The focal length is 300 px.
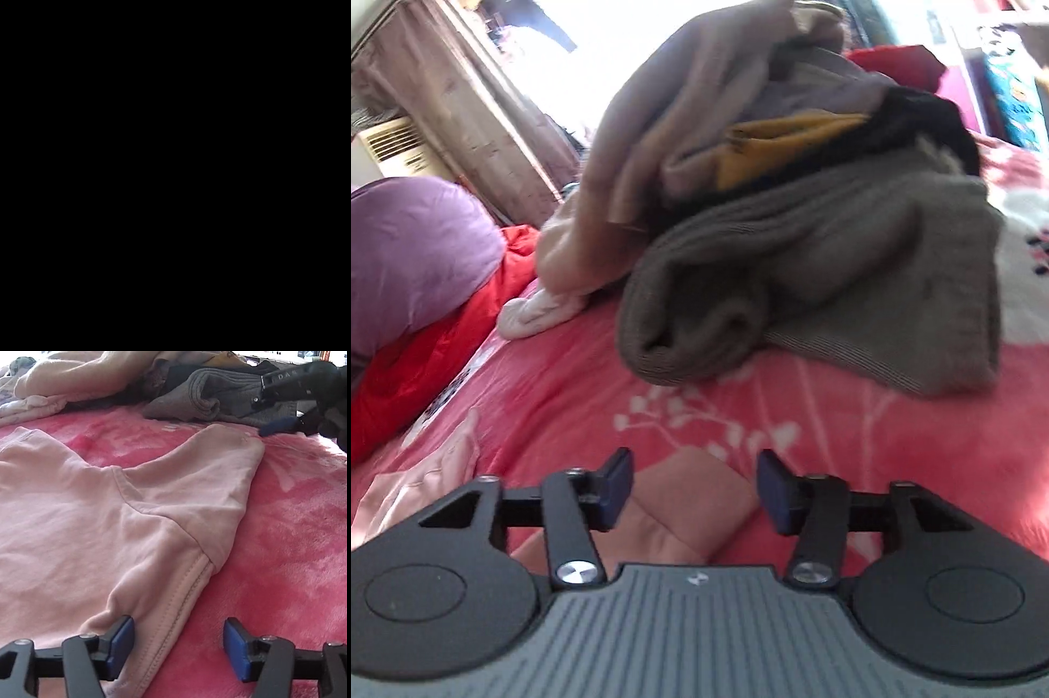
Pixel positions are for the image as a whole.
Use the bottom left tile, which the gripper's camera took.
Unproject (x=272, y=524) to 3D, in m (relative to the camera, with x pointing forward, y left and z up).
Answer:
(0.225, -0.077, 0.001)

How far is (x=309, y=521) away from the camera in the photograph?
231mm

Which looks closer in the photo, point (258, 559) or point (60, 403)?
point (258, 559)

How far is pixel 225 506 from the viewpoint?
0.215 m

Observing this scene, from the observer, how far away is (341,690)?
5.8 cm

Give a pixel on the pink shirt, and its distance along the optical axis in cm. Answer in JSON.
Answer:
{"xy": [18, 536], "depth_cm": 19.8}

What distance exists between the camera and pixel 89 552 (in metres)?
0.190

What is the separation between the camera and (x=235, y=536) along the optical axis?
20.3cm

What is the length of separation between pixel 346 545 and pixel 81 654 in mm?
202

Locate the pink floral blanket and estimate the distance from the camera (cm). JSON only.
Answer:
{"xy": [319, 557], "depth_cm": 19.6}

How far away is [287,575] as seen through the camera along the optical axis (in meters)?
0.182

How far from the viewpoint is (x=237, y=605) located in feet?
0.528

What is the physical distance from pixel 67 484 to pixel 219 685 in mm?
210

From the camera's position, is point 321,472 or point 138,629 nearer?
point 138,629

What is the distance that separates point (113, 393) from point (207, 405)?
0.644 ft

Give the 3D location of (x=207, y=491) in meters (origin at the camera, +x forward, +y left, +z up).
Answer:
(0.240, -0.027, 0.027)

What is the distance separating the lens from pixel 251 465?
284 mm

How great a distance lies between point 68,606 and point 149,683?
0.065m

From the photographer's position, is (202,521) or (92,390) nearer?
(202,521)
